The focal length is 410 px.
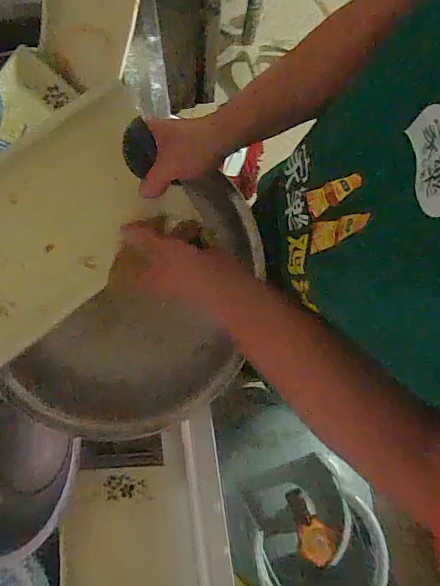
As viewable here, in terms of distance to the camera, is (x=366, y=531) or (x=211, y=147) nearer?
(x=211, y=147)

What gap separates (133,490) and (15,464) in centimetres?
19.9

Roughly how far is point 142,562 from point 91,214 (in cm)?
59.3

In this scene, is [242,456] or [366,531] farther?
[242,456]

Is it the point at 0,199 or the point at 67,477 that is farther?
the point at 67,477

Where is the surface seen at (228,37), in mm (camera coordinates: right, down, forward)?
(39, -937, 1374)

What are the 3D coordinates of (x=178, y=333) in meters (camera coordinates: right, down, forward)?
(-0.055, 0.047, 0.538)

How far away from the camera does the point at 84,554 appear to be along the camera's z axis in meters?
0.73

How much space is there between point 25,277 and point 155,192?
16.8 cm

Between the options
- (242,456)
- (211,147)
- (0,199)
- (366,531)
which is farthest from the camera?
(242,456)

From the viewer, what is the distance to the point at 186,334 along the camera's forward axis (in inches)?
21.06

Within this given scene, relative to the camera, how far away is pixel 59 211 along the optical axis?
0.41 meters

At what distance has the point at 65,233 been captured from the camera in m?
0.43

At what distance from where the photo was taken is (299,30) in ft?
4.75

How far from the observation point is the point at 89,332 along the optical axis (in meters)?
0.55

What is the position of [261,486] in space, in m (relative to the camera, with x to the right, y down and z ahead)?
(0.065, 0.325, 0.814)

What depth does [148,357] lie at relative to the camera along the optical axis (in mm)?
553

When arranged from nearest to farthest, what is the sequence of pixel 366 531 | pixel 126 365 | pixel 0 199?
pixel 0 199, pixel 126 365, pixel 366 531

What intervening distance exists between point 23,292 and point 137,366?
0.18 meters

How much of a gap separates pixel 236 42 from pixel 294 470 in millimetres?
1363

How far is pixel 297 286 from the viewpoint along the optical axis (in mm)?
399

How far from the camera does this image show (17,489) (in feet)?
2.31

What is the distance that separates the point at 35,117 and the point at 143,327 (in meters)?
0.47
